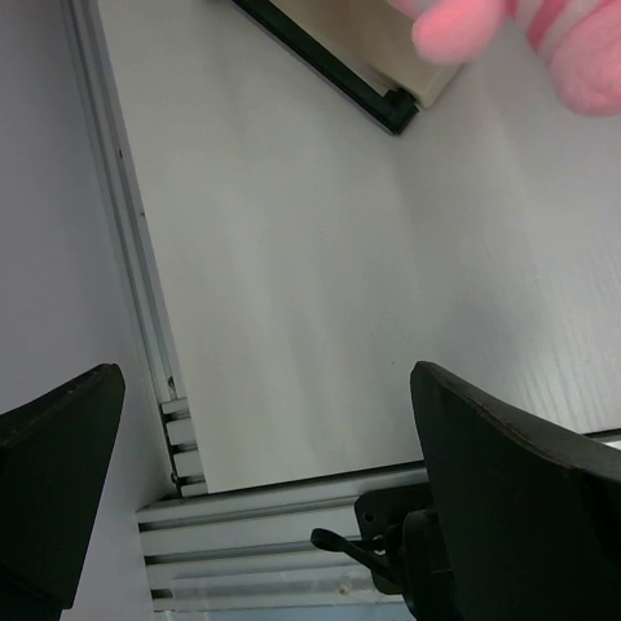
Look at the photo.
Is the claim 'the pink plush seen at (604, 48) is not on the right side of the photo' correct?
no
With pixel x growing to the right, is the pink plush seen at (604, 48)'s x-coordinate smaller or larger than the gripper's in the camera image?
larger
